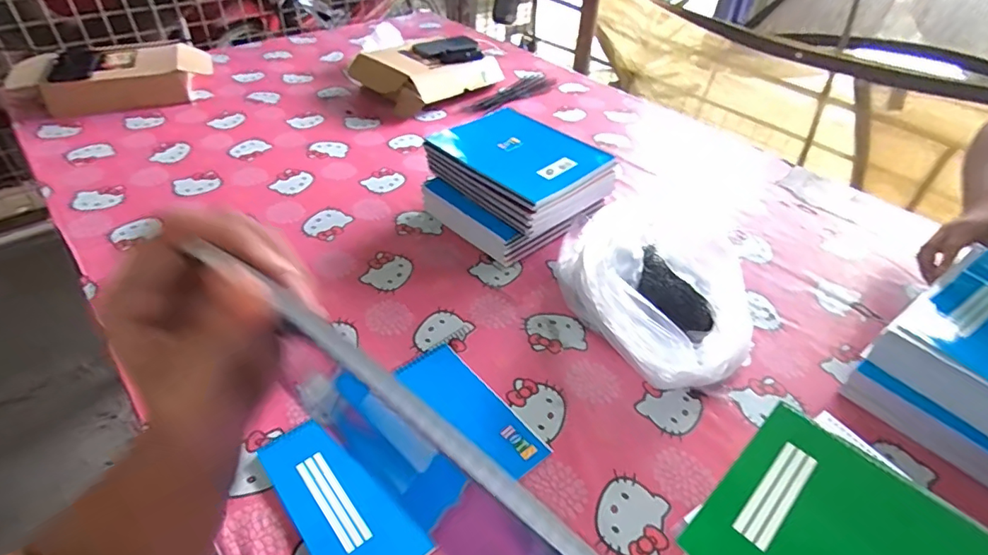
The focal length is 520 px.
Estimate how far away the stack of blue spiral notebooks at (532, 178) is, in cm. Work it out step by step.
Edges: (423, 187), (614, 186)
True span ≈ 32.9 cm
Span in pixels = √((614 - 423)² + (187 - 186)²) = 191 px
Distance = focal length · true span / span in pixels = 520 · 32.9 / 191 = 89.6 cm
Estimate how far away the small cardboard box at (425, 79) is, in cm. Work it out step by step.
Edges: (360, 85), (496, 59)
True span ≈ 34.0 cm
Span in pixels = √((496 - 360)² + (85 - 59)²) = 138 px
Distance = focal length · true span / span in pixels = 520 · 34.0 / 138 = 128.1 cm
